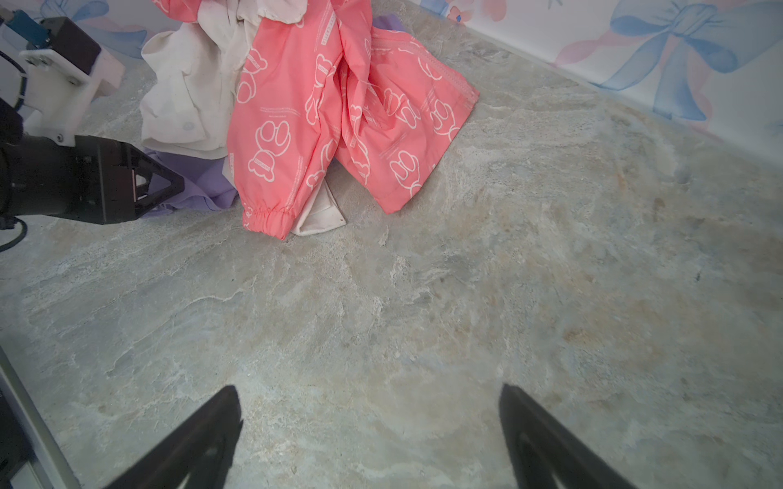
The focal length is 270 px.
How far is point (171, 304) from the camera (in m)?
0.322
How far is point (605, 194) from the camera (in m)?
0.316
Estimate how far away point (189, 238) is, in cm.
34.7
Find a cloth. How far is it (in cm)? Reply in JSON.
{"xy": [360, 99], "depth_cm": 27.8}
